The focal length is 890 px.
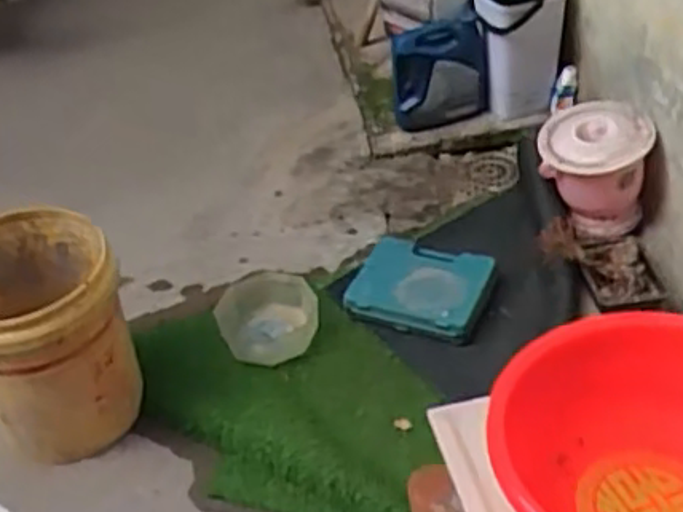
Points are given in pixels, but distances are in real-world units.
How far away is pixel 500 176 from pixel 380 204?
315mm

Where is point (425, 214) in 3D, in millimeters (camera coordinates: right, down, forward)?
(179, -89, 1905)

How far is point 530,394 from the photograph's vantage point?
3.439 ft

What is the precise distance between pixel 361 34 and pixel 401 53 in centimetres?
42.2

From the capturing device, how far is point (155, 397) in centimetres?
160.1

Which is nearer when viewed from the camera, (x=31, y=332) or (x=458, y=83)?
(x=31, y=332)

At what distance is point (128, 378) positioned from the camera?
5.091 feet

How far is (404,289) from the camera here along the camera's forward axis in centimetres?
163.4

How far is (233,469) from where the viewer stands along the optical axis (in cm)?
150.1

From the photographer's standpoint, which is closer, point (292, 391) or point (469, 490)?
point (469, 490)

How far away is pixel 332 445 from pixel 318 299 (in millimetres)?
341

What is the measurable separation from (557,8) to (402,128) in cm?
43.2

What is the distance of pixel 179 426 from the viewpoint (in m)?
1.556

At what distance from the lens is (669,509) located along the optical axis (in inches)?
38.43

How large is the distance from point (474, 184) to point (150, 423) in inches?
36.55

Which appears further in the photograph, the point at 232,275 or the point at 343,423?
the point at 232,275

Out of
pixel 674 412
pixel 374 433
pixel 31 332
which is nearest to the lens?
pixel 674 412

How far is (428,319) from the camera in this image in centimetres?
163.6

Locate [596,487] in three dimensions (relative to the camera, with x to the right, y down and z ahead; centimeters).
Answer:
(28.6, 26.0, 99.6)

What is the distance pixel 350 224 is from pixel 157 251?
466mm

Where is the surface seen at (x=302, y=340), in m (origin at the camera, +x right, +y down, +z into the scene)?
(-0.072, 0.157, 1.667)

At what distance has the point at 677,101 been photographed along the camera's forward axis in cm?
171.0

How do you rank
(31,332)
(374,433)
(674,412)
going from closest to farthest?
(674,412), (31,332), (374,433)
